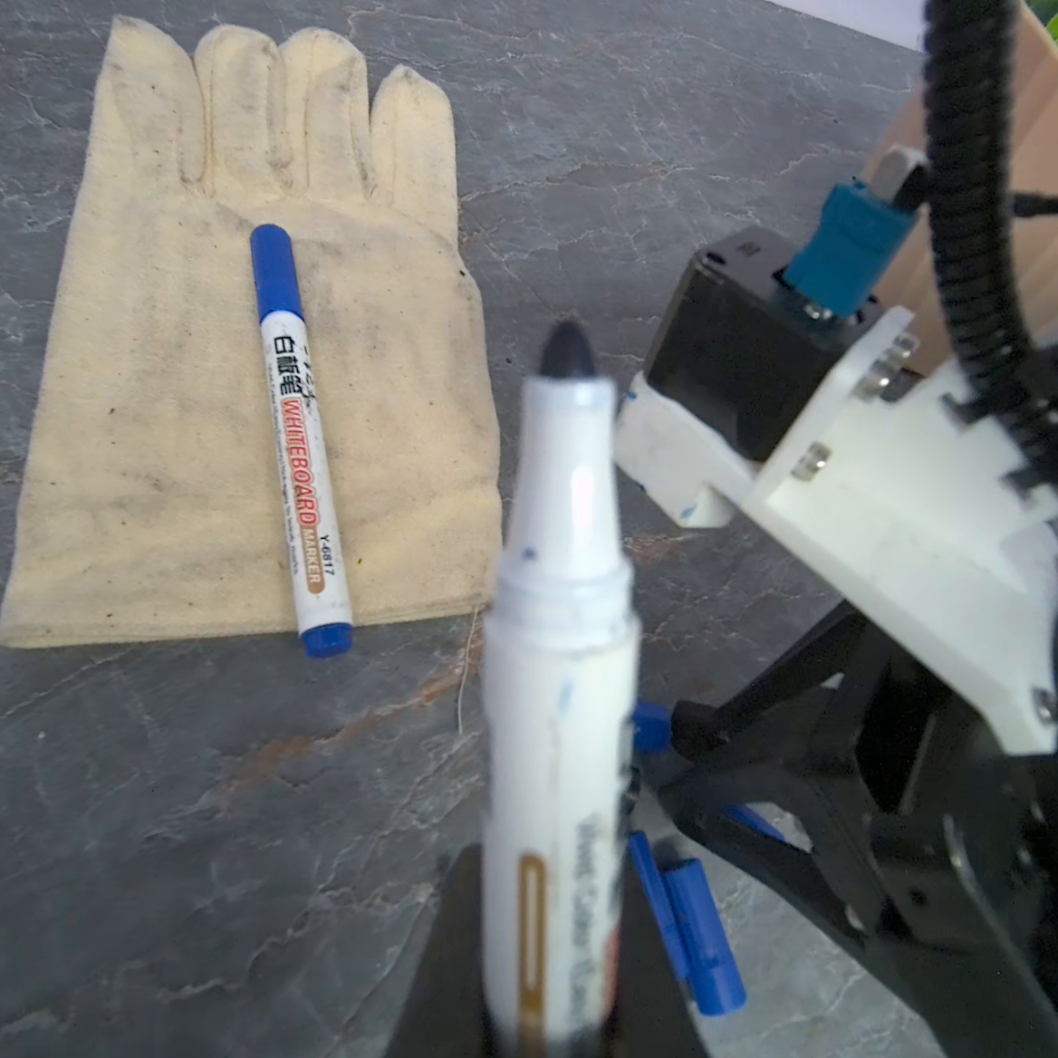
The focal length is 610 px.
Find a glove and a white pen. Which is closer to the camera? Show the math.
Glove: pixel (242, 141), depth: about 22.9 cm
White pen: pixel (574, 696), depth: about 4.9 cm
Depths: 4.9 < 22.9
Closer: white pen
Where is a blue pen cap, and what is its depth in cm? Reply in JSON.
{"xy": [273, 246], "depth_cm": 20.3}
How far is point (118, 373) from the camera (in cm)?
18.5
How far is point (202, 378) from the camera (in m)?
0.194
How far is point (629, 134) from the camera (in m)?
0.331
